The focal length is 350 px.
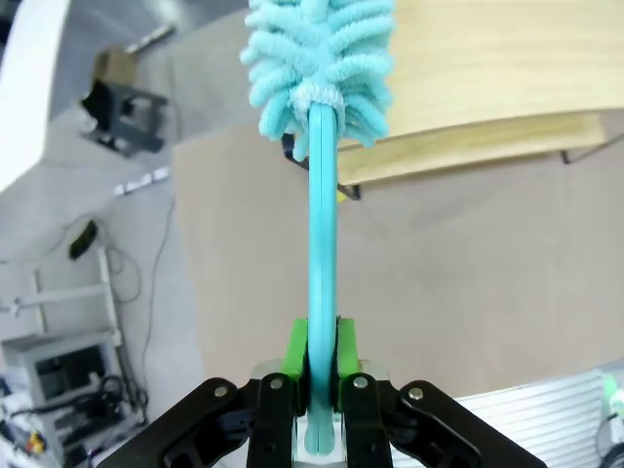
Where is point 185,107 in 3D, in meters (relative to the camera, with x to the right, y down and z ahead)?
(-0.736, -0.746, 1.807)

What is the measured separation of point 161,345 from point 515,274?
1.83m

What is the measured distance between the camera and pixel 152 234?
1834 mm

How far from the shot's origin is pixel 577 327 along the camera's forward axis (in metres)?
0.52

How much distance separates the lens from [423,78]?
0.875 feet

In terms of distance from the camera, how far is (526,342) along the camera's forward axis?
0.54m

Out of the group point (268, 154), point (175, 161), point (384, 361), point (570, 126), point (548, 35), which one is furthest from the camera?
point (175, 161)

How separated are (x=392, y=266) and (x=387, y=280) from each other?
2.6cm

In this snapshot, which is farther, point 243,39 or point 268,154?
point 243,39

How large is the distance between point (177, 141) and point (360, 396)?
6.468 ft

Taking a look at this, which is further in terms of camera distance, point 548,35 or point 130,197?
point 130,197

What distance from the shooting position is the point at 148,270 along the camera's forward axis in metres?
1.83

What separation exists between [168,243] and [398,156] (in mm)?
1635

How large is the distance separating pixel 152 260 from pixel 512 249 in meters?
1.79

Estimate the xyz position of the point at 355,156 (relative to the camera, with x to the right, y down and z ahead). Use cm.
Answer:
(5.2, -11.2, 46.4)

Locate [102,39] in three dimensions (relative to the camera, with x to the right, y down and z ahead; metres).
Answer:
(-1.640, -1.542, 2.049)

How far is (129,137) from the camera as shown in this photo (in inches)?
63.49

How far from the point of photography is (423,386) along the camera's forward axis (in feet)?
0.33

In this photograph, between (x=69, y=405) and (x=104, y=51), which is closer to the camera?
(x=69, y=405)

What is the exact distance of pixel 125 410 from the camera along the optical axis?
1686mm

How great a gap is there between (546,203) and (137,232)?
1957mm

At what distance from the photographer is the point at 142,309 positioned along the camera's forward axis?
1.84 meters

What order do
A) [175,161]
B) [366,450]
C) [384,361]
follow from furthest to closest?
[175,161]
[384,361]
[366,450]
